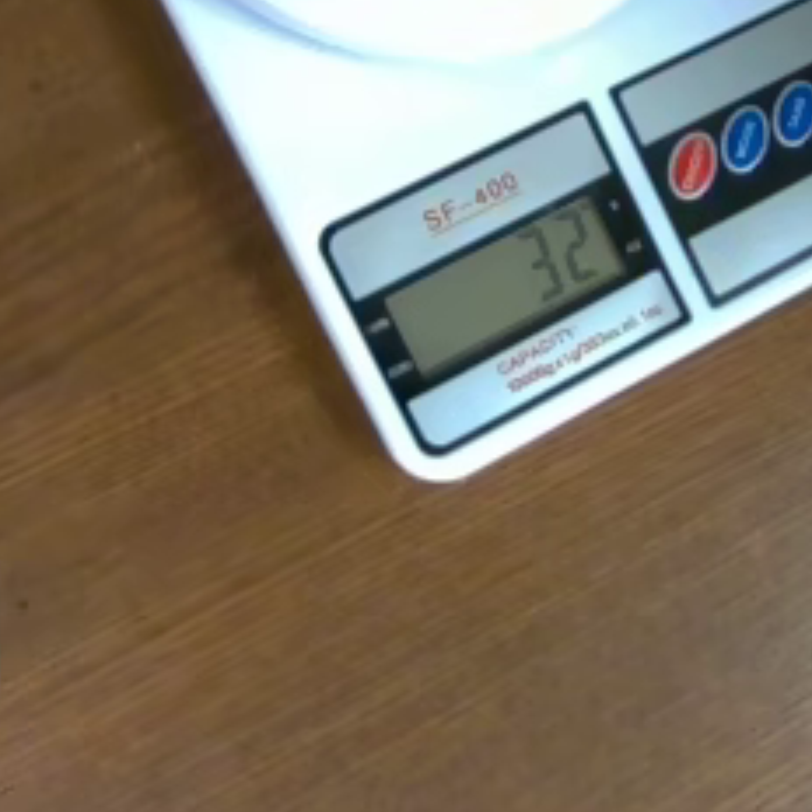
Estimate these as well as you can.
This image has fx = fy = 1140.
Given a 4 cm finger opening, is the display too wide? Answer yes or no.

No

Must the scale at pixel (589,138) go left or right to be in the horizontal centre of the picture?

Left

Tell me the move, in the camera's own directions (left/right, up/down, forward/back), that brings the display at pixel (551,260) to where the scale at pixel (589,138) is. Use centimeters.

0.9 cm right; 2.8 cm up; 0.1 cm forward

